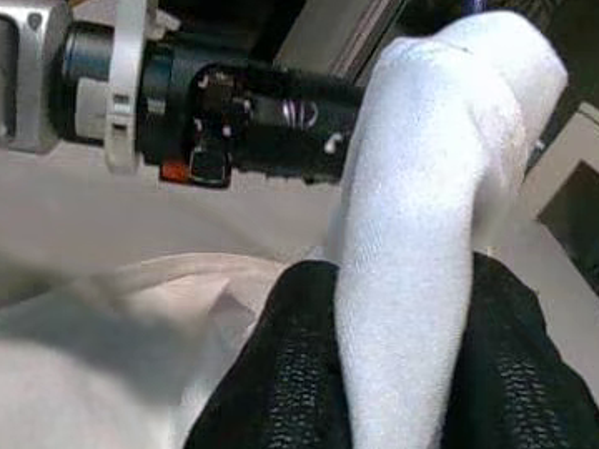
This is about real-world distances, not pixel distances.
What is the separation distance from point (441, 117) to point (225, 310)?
342 millimetres

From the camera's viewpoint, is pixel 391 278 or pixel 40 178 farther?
pixel 40 178

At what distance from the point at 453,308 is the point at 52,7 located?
9.14 inches

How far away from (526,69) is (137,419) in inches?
10.43

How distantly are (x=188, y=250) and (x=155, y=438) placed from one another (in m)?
0.17

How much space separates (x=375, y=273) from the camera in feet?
0.22

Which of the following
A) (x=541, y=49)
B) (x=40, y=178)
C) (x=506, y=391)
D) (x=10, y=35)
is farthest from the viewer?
(x=40, y=178)

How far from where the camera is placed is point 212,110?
26.1 cm

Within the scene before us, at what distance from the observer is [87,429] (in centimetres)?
28.8

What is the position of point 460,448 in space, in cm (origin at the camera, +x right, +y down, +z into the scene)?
(1.5, 2.1, 6.2)

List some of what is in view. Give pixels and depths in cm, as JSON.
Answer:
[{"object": "cloth", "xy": [420, 321], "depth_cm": 6.6}]

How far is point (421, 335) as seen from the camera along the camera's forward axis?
0.07 metres

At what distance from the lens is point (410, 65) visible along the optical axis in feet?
0.27

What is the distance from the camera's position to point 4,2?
24.9 centimetres

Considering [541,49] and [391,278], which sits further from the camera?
[541,49]

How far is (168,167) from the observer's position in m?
0.28

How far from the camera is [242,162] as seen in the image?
27.2 cm

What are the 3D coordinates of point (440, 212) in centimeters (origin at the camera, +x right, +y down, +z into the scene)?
(1.5, -0.1, 7.0)
